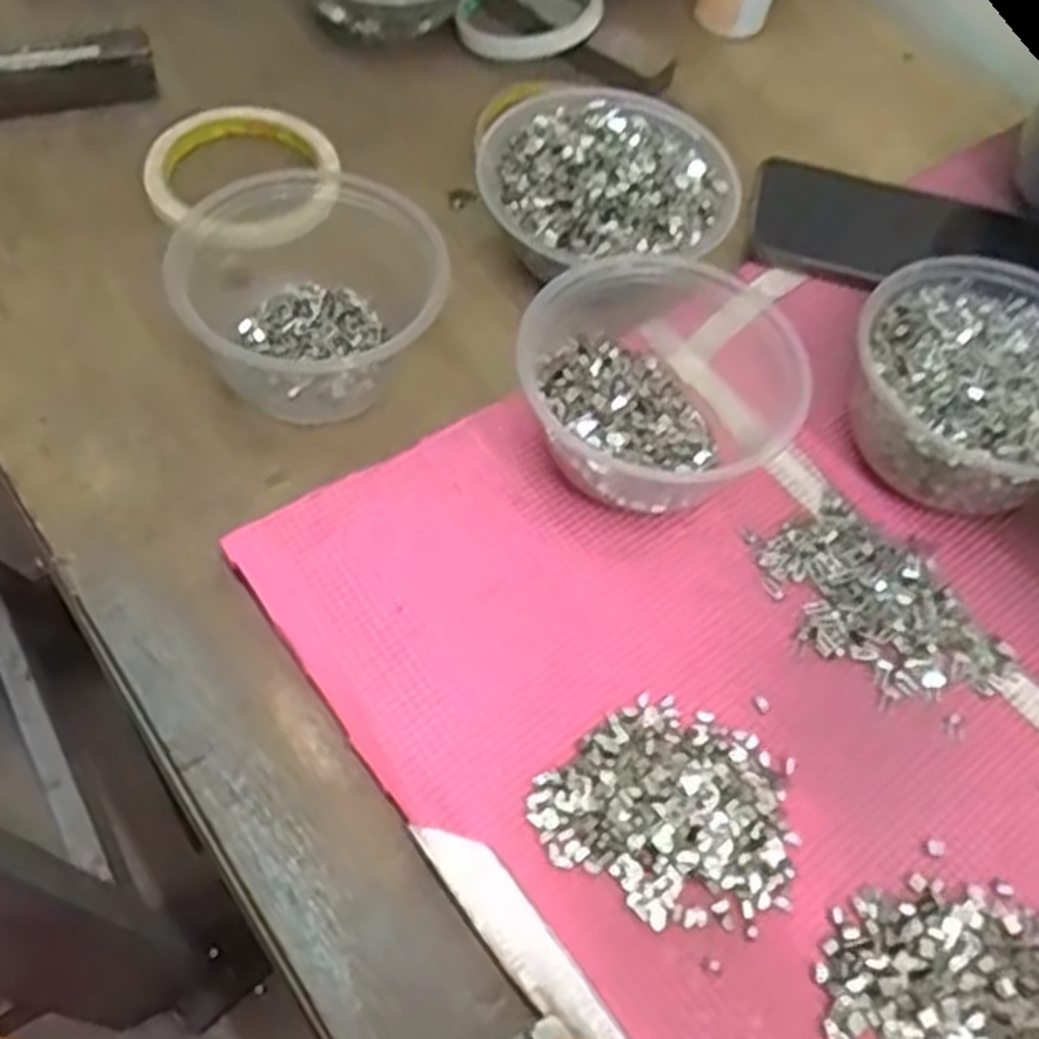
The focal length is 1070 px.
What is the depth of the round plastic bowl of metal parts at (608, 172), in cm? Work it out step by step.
Endpoints: (476, 183), (741, 185)
Physical size ≈ 13.0 cm
Apparent size = √((741 − 476)² + (185 − 183)²) = 265 px
Distance = focal length × physical size / apparent size = 1070 × 13.0 / 265 = 52.5 cm
